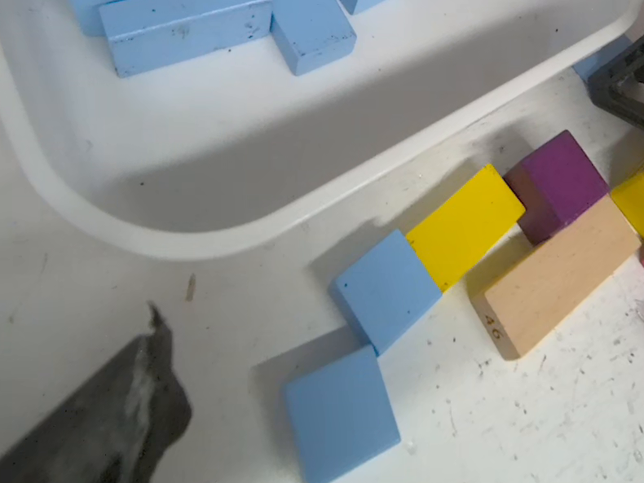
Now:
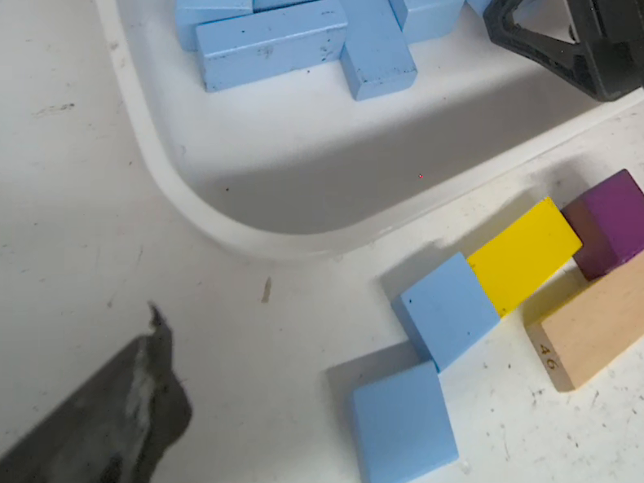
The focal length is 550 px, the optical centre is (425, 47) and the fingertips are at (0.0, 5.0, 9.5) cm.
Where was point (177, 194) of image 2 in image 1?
[63, 202]
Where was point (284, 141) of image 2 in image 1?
[208, 125]
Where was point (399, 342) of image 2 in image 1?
[336, 328]
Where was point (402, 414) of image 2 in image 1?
[340, 403]
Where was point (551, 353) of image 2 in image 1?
[496, 323]
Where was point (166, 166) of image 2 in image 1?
[49, 173]
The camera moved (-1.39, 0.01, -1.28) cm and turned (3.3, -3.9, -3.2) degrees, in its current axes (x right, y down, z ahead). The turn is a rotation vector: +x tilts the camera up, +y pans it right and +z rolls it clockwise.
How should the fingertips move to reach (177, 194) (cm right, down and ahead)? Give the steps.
In image 1: (63, 202)
Lens distortion: small
Corrected for the turn = (63, 202) rotated by (-3.3, 3.9, 3.2) degrees = (100, 210)
Disparity in x = 100 - 177 = -77 px
Pixels from centre = 100 - 425 = -325 px
Depth = (focal length * move right - pixels from centre * move ahead) / disparity = (550 * (-1.39) - (-325) * (-1.28)) / (-77) = (-764.5 - 416) / (-77) = -1180.5 / (-77) = 15.3 cm
Right of the camera ~ -6.9 cm
Down from the camera ~ 3.8 cm
Offset = (right, down, depth) - fingertips = (-6.9, 3.8, 15.3) - (0.0, 5.0, 9.5) = (-6.9, -1.2, 5.8) cm
Between the fingers? no
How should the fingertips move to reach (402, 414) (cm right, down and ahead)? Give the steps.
In image 1: (340, 403)
Lens distortion: small
Corrected for the turn = (340, 403) rotated by (-3.3, 3.9, 3.2) degrees = (354, 441)
Disparity in x = 354 - 402 = -48 px
Pixels from centre = 354 - 425 = -71 px
Depth = (focal length * move right - pixels from centre * move ahead) / disparity = (550 * (-1.39) - (-71) * (-1.28)) / (-48) = (-764.5 - 90.88) / (-48) = -855.38 / (-48) = 17.8 cm
Right of the camera ~ -0.8 cm
Down from the camera ~ 11.1 cm
Offset = (right, down, depth) - fingertips = (-0.8, 11.1, 17.8) - (0.0, 5.0, 9.5) = (-0.8, 6.1, 8.3) cm
Between the fingers? no
